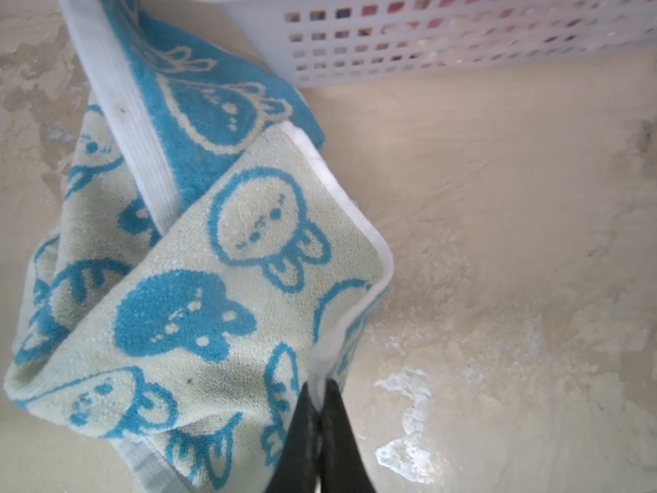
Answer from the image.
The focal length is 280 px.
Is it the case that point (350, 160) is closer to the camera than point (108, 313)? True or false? false
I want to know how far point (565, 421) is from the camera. approximately 167 millimetres
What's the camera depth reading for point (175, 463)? approximately 140 millimetres
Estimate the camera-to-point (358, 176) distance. approximately 184 millimetres
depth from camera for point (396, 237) approximately 179 millimetres
